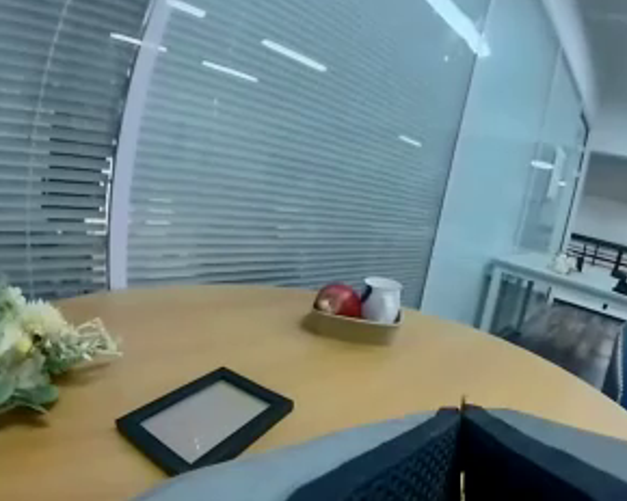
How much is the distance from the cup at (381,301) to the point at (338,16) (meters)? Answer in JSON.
{"value_m": 0.73}
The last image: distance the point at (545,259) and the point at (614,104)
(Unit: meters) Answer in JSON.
{"value_m": 2.82}
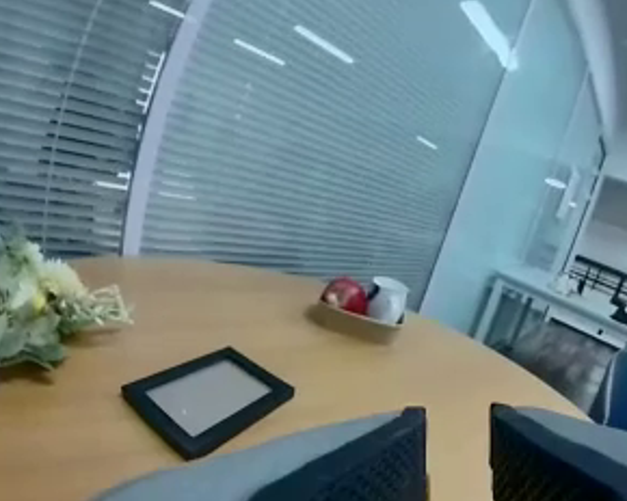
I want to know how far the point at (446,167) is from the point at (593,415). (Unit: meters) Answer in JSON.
{"value_m": 0.97}
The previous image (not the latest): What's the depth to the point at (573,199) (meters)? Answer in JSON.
{"value_m": 2.95}
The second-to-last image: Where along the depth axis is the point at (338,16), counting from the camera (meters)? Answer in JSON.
{"value_m": 0.77}
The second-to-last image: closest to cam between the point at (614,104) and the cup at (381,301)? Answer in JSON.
{"value": "cup at (381,301)"}
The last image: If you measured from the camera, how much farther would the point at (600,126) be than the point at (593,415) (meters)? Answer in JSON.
{"value_m": 1.65}
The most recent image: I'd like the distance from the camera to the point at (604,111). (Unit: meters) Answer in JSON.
{"value_m": 2.04}
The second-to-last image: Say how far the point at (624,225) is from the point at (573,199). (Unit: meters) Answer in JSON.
{"value_m": 1.13}
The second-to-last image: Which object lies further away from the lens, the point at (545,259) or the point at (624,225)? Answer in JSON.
{"value": "point at (624,225)"}
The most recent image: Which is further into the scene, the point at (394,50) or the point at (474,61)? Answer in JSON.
{"value": "point at (474,61)"}
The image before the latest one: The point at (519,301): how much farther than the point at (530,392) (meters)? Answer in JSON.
{"value_m": 1.81}
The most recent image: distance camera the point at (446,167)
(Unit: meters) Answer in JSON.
{"value_m": 1.13}
